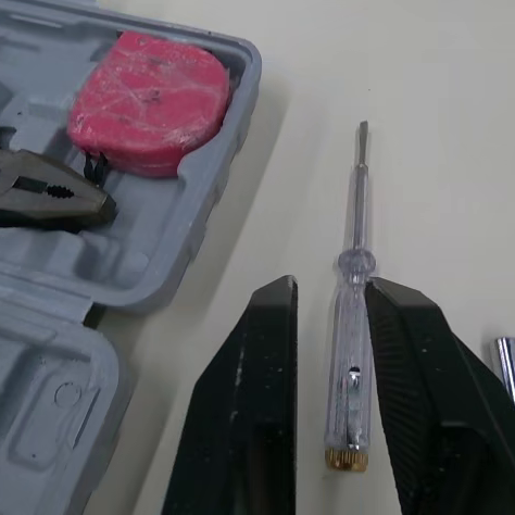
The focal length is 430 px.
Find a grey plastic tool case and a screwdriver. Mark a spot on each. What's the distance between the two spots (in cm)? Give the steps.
Grey plastic tool case: at (41, 385), depth ≈ 13.1 cm
Screwdriver: at (348, 425), depth ≈ 13.6 cm
Difference across the image ≈ 9.7 cm
Depth difference = 13.6 - 13.1 = 0.5 cm
Total distance = sqrt(difference across the image^2 + depth difference^2) = sqrt(9.7^2 + 0.5^2) = 9.7 cm
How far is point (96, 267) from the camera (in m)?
0.146
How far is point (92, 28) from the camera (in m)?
0.191
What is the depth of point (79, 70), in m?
0.187
